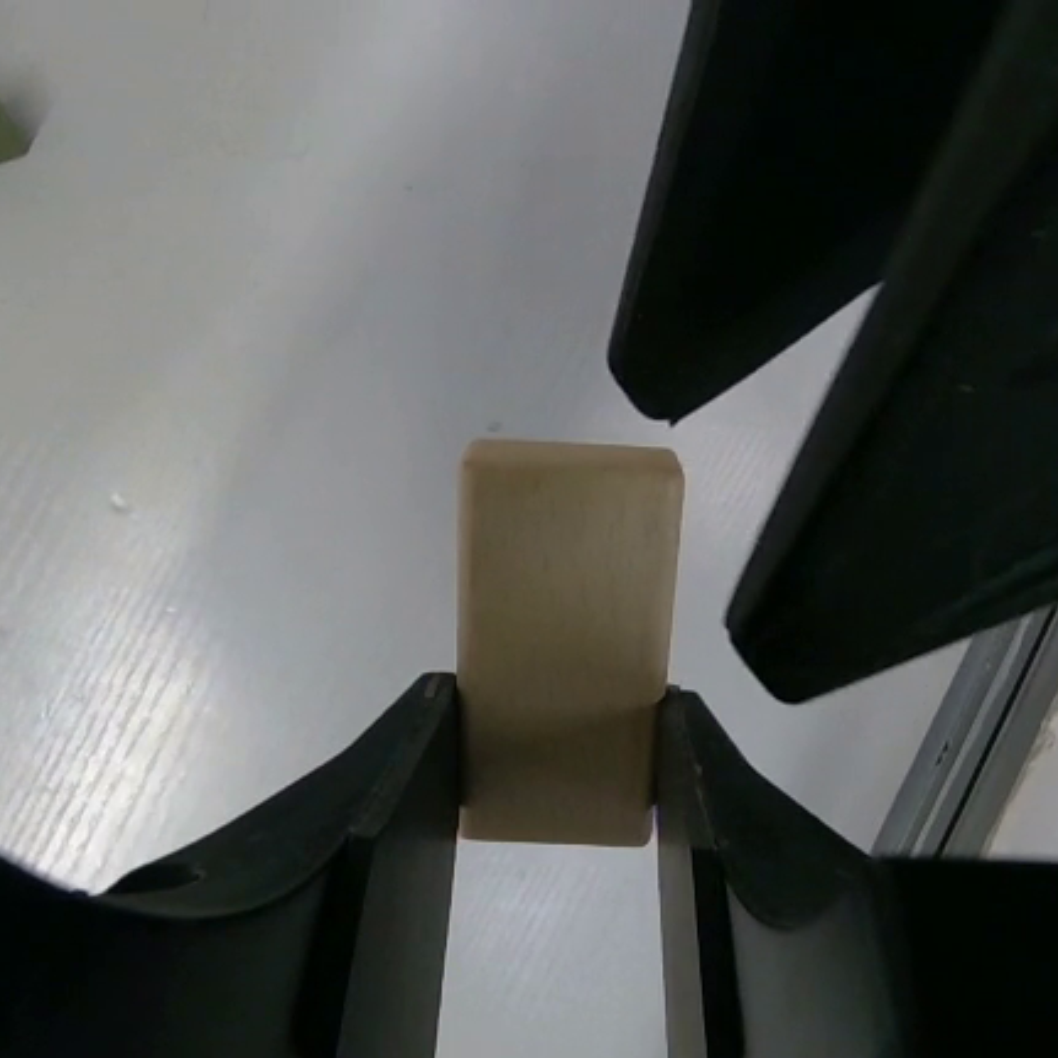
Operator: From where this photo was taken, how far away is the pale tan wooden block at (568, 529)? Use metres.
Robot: 0.130 metres
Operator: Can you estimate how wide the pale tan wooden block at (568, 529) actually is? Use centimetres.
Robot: 2.9 centimetres
